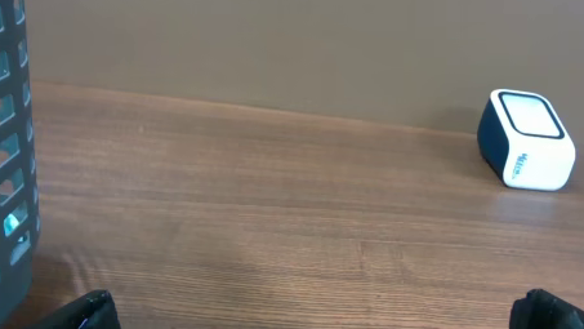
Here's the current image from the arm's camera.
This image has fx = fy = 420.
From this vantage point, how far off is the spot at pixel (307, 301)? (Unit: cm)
Close to 31.9 centimeters.
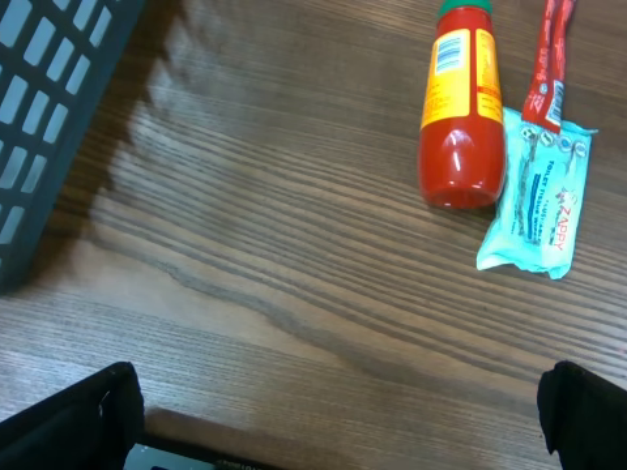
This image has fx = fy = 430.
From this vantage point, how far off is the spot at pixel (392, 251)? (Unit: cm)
Close to 32.9 centimeters.
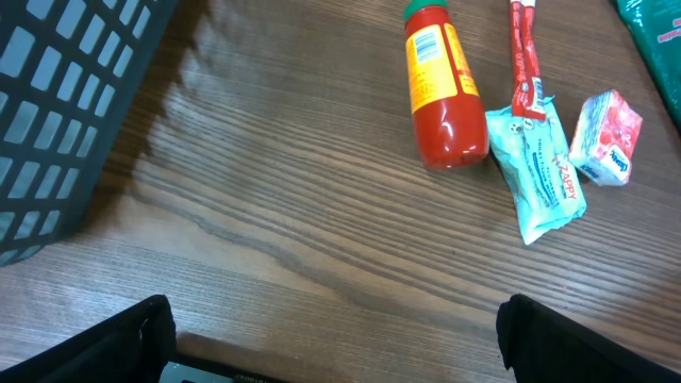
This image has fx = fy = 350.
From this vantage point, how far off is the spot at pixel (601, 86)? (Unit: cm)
Close to 34.9 centimeters.
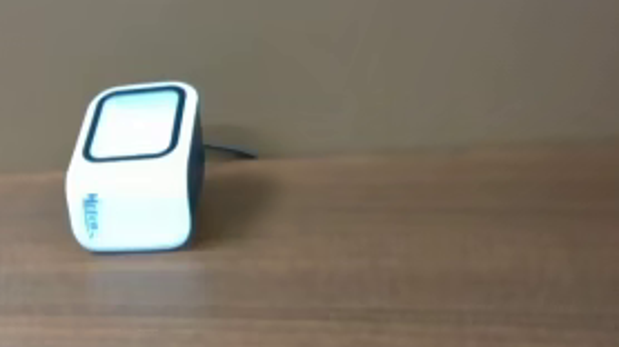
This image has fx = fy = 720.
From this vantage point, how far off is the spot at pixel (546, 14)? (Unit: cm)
Close to 57.7 centimeters.
